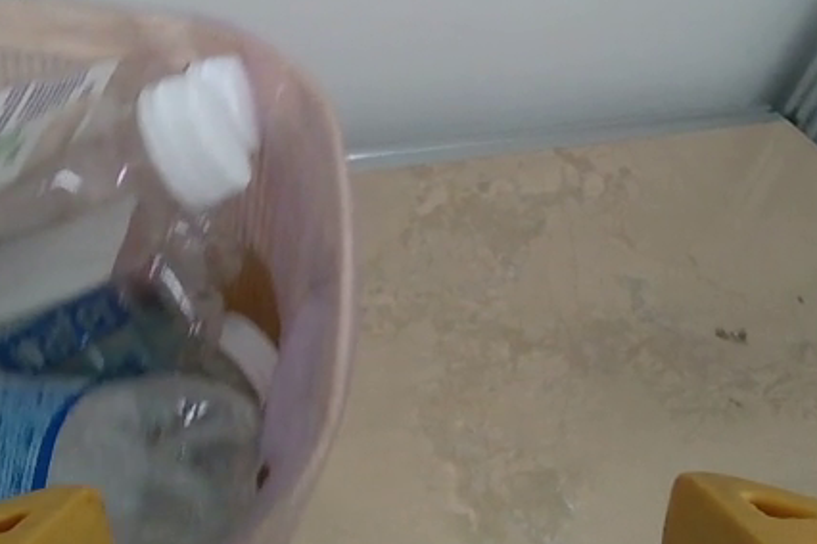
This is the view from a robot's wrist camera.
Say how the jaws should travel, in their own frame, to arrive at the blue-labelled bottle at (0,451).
Shift 9.5 cm to the left, 5.8 cm down and 7.4 cm forward.
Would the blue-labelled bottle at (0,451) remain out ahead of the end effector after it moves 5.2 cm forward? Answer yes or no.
yes
